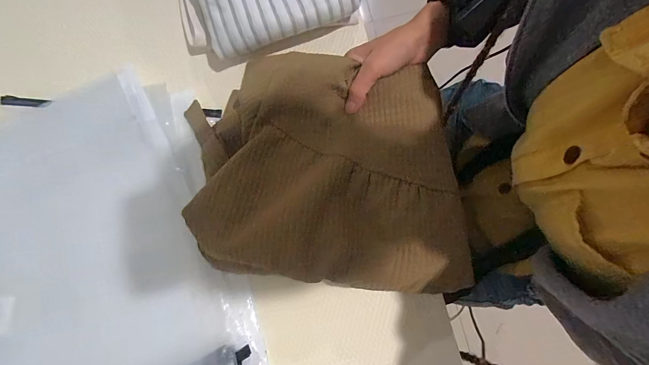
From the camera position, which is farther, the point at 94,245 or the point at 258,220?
the point at 94,245

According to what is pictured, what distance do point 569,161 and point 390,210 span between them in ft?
0.492

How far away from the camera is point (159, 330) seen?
13.99 inches

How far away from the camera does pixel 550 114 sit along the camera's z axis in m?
0.265

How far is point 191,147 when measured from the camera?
0.402 meters

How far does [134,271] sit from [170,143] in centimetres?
16.2

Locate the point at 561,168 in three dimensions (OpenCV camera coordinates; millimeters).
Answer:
(188, -11, 245)

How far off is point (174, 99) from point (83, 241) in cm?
20.8

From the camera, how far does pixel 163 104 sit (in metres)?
0.406

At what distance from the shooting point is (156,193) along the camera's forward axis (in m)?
0.391

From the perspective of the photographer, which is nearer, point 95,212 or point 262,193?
point 262,193

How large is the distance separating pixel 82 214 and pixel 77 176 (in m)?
0.048

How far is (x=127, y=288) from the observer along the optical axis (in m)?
0.368

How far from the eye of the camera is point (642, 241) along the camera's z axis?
193 millimetres

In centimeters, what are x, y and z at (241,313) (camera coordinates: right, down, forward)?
(-9.8, 15.4, 36.3)

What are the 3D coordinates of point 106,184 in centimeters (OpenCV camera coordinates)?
(-27.1, 0.2, 38.6)

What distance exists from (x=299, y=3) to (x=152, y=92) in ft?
0.728

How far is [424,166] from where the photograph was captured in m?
0.324

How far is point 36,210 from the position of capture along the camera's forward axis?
37.7cm

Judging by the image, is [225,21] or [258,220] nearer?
[258,220]

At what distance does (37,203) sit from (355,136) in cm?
39.3
